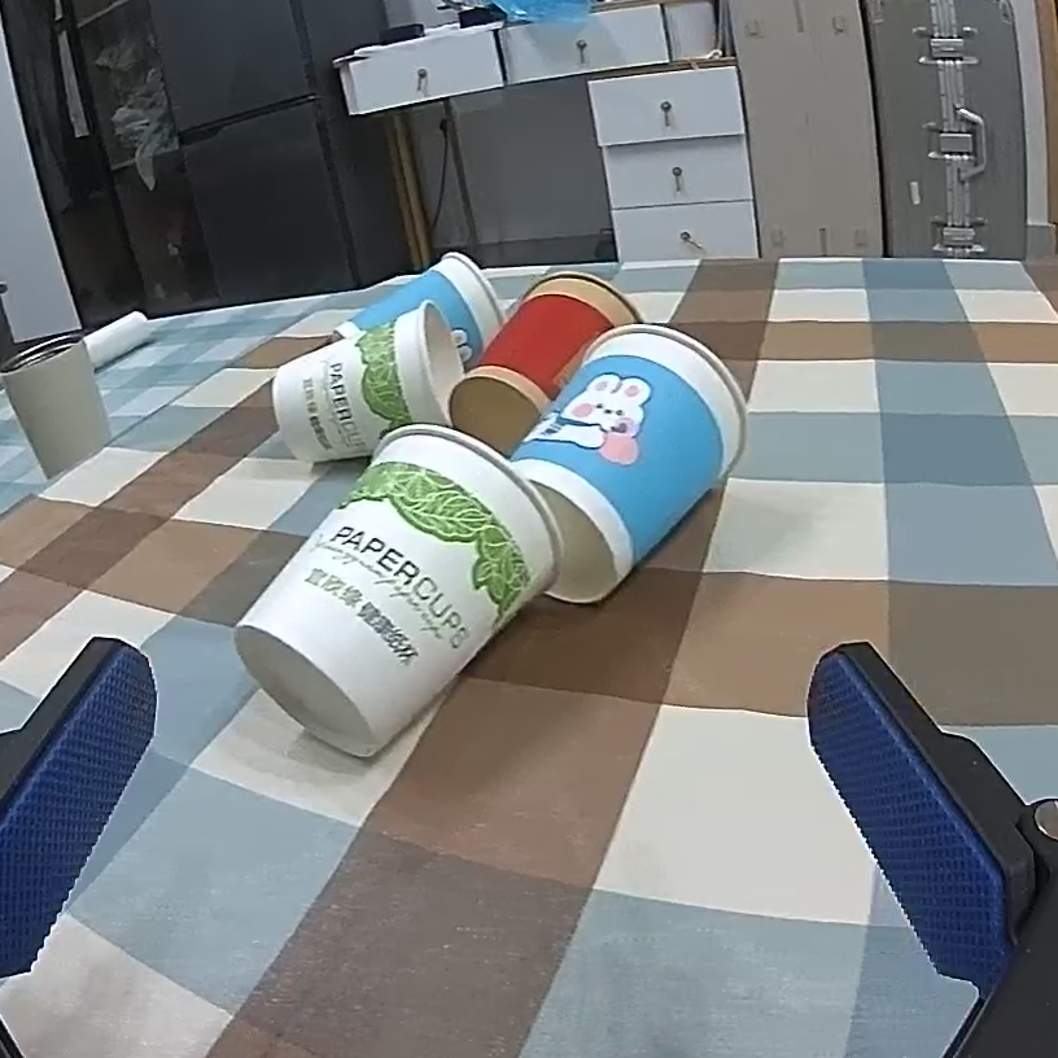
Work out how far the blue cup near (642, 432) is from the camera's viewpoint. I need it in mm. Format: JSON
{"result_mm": 271}
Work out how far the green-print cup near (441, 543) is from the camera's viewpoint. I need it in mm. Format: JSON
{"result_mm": 229}
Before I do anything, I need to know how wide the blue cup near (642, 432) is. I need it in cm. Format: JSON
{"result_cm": 6}
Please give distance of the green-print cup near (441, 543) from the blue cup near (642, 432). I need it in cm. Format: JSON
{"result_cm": 9}
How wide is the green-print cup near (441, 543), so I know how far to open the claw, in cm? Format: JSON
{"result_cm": 6}
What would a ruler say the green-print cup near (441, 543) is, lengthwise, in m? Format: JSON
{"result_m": 0.10}
